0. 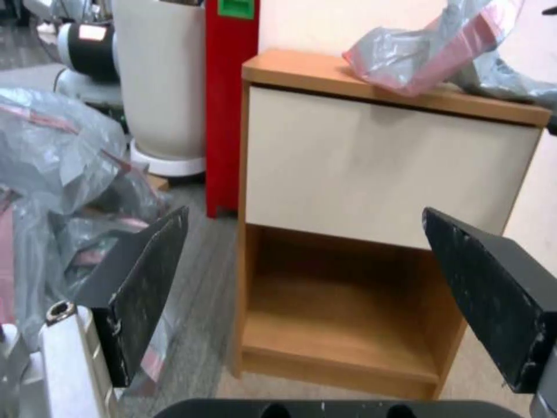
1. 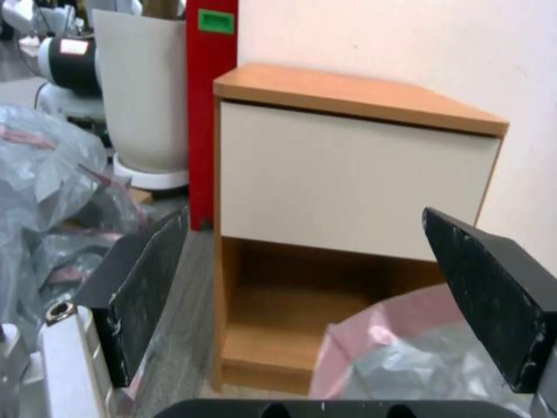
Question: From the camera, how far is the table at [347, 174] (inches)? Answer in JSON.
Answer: {"result_in": 15.0}

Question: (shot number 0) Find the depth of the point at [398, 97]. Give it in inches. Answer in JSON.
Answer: {"result_in": 13.2}

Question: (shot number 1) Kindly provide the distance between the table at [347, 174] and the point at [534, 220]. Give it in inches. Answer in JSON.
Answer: {"result_in": 26.8}

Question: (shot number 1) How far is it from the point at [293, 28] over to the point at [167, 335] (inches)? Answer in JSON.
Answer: {"result_in": 23.2}

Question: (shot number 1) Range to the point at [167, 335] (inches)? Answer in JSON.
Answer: {"result_in": 25.6}

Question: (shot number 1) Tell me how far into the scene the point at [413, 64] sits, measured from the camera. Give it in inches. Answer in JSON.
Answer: {"result_in": 25.2}

